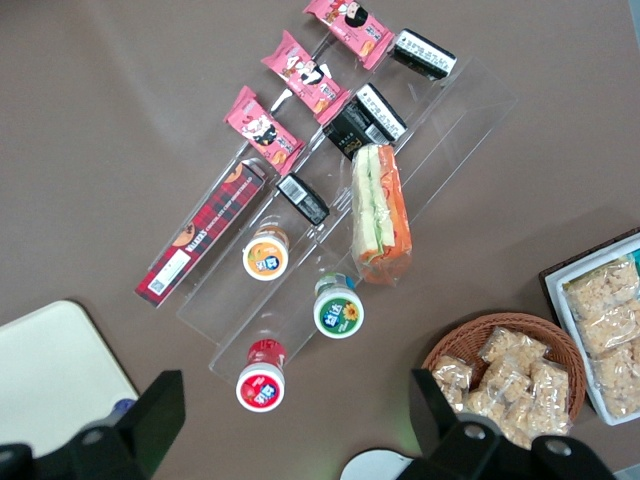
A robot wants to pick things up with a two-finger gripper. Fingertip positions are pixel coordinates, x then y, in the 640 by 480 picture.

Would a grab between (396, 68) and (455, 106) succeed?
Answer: No

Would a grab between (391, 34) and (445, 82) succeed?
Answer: Yes

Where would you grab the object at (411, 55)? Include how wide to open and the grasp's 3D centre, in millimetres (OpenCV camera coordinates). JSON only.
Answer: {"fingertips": [[404, 86], [433, 29]], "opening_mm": 75, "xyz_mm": [118, -227, 479]}

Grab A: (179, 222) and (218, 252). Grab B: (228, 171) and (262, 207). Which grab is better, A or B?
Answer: A

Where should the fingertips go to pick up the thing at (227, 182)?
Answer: [[185, 218], [221, 247]]

